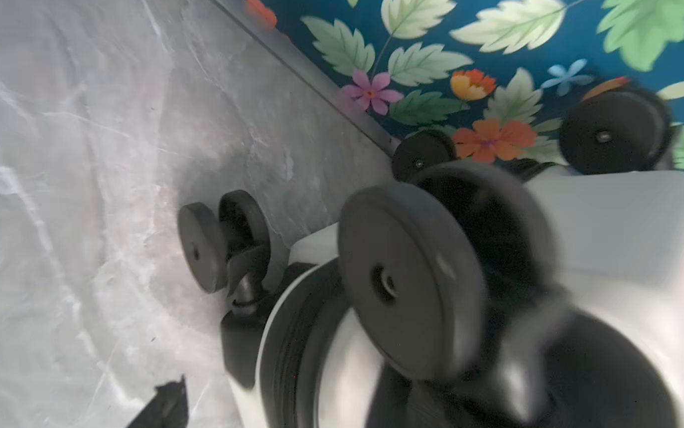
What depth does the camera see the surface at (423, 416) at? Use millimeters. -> Its depth is about 89 mm.
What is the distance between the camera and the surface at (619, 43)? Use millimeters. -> Approximately 262 mm.
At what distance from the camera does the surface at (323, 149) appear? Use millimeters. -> Roughly 332 mm from the viewpoint.
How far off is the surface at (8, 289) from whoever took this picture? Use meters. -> That's 0.172 m.
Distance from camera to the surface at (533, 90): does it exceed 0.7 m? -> nope
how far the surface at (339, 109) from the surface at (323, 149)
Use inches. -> About 2.0 in.
